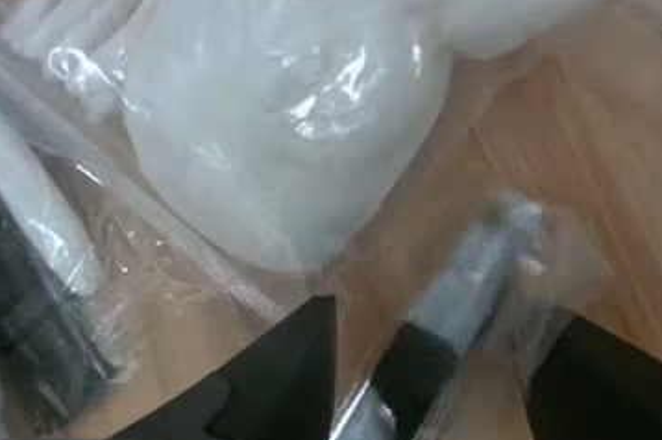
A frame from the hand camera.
the blue-and-white toothbrush at pixel [32, 196] in-plane TCP correction - 8.7 centimetres left; 1.5 centimetres up
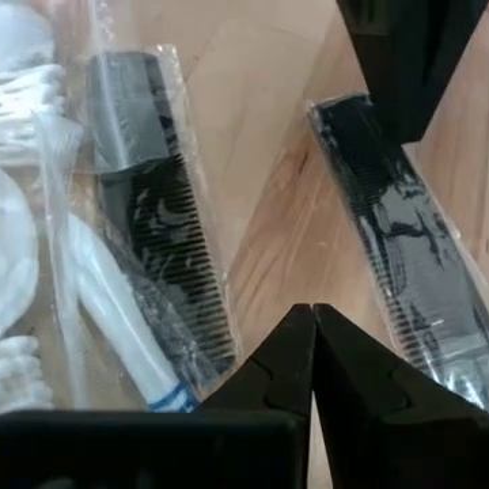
the thin black comb at pixel [443, 328] in-plane TCP correction - 4.3 centimetres right; 1.6 centimetres down
